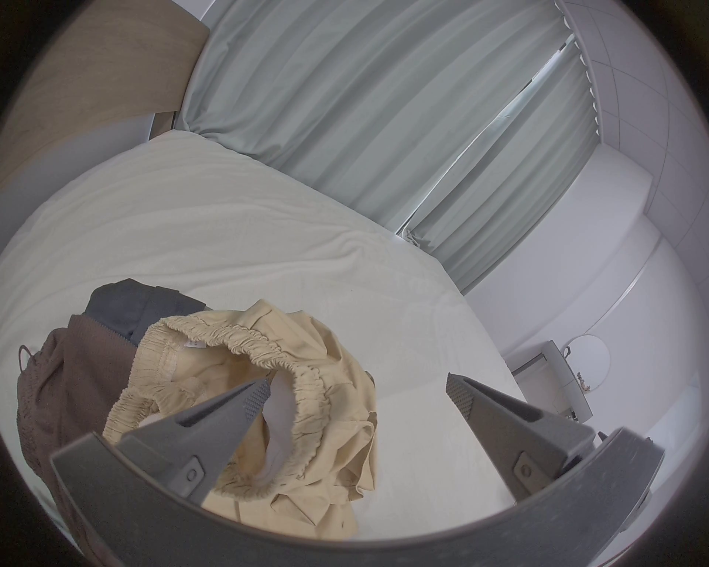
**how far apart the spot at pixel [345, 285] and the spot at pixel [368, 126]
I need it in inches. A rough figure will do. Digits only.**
33

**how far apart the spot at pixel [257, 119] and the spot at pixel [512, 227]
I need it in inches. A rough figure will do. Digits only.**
84

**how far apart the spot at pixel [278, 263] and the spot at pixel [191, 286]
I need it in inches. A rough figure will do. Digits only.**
7

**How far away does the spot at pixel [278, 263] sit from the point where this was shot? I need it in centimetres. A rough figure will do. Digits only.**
39

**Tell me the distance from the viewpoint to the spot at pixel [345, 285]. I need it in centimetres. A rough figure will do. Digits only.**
49

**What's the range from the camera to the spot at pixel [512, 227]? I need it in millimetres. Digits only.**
1476

